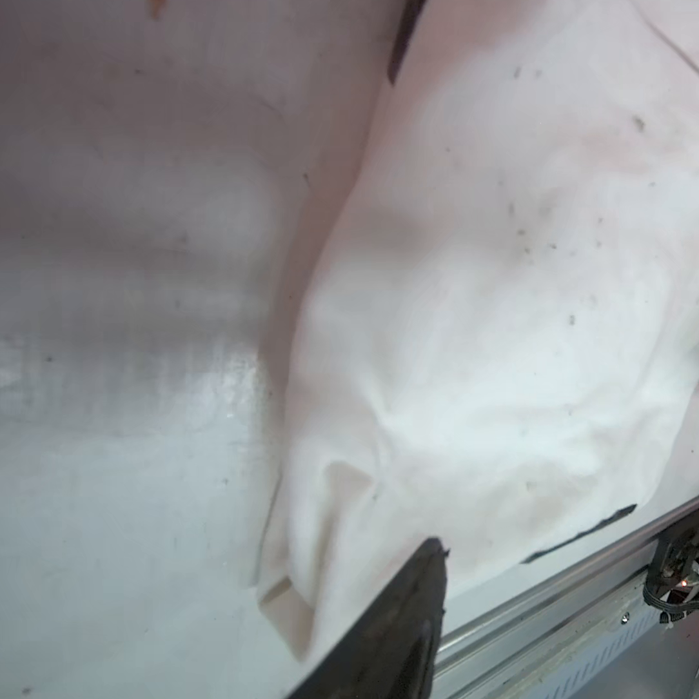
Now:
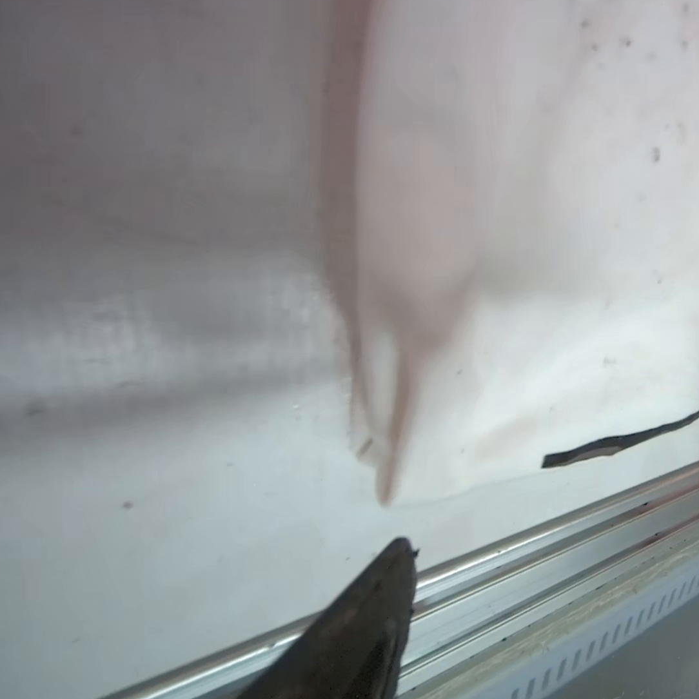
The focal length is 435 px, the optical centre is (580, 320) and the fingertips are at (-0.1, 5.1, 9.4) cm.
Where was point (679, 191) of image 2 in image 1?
[590, 343]
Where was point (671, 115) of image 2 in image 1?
[586, 291]
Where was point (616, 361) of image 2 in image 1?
[537, 483]
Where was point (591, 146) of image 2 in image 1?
[515, 324]
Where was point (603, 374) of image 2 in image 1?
[528, 497]
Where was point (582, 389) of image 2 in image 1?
[512, 515]
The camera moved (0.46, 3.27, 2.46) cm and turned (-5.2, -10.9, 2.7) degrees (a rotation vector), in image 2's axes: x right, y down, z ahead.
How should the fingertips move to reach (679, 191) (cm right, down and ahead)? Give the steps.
Match in image 1: (590, 343)
Lens distortion: small, but non-square pixels can throw off triangulation
Depth: about 14.0 cm
Right of the camera: about 3.2 cm
Down from the camera: about -3.9 cm
From the fingertips = (right, down, depth) - fingertips = (3.2, -3.9, 14.0) - (-0.1, 5.1, 9.4) = (3.3, -9.0, 4.6) cm
Between the fingers? no
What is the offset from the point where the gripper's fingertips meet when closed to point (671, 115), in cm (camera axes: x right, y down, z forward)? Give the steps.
Match in image 1: (586, 291)
Lens distortion: small, but non-square pixels can throw off triangulation
Depth: about 12.7 cm
Right of the camera: about 2.7 cm
Down from the camera: about -5.6 cm
From the fingertips = (right, down, depth) - fingertips = (2.7, -5.6, 12.7) - (-0.1, 5.1, 9.4) = (2.8, -10.7, 3.3) cm
Between the fingers? no
